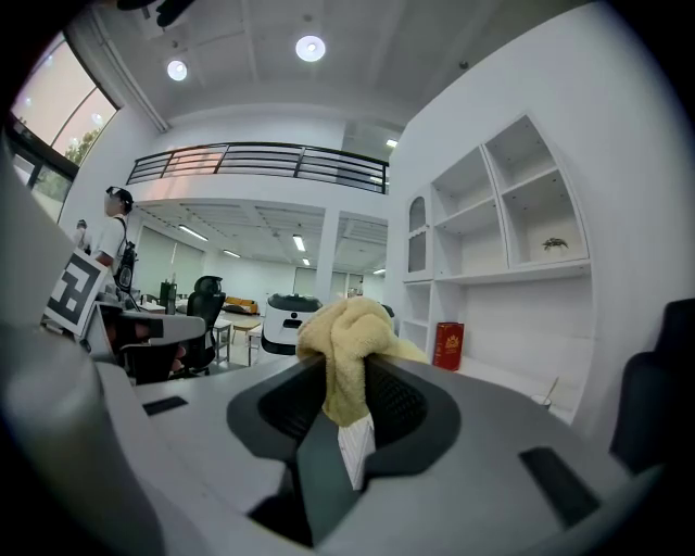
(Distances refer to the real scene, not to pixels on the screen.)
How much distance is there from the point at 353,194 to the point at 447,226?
1909 millimetres

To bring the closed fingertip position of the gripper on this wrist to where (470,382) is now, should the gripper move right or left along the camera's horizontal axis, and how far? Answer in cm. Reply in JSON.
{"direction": "right", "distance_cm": 6.1}

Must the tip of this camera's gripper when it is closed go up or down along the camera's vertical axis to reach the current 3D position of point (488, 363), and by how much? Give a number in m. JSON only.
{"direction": "down", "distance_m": 0.406}

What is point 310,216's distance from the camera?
10.290 ft

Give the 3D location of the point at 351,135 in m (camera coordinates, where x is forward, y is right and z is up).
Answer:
(3.123, 0.094, 3.227)

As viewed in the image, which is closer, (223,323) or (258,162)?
(223,323)

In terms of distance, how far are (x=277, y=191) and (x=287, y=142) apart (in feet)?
4.70

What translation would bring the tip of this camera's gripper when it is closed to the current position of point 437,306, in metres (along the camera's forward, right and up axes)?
(0.717, 0.497, -0.122)

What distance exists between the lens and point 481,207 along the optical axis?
1.975 feet

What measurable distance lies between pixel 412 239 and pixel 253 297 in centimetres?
564.9

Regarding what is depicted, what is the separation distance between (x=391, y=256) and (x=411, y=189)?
2.910 ft

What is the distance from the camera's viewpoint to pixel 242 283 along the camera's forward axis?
5.20 meters

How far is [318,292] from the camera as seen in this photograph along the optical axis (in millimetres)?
2150

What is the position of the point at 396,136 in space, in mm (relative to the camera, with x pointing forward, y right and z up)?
(3086, 1163, 3244)

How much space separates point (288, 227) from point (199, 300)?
2.90 metres

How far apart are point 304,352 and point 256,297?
237.72 inches

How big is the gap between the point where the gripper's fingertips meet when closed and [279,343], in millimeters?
1385

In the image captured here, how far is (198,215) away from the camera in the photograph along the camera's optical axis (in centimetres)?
313.8

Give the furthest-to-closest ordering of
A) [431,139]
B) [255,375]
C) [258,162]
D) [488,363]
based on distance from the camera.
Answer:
[258,162] > [431,139] > [488,363] > [255,375]

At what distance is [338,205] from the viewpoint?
7.737ft

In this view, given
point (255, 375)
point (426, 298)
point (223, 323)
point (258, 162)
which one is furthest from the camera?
point (258, 162)

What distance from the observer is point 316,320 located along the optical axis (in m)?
0.11

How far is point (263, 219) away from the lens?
3295 mm

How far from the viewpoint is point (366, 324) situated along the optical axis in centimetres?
10.7

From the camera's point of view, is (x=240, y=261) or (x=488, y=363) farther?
(x=240, y=261)

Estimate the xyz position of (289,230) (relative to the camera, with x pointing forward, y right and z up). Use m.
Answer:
(3.829, -1.415, 1.078)

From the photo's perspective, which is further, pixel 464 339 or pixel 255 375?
pixel 464 339
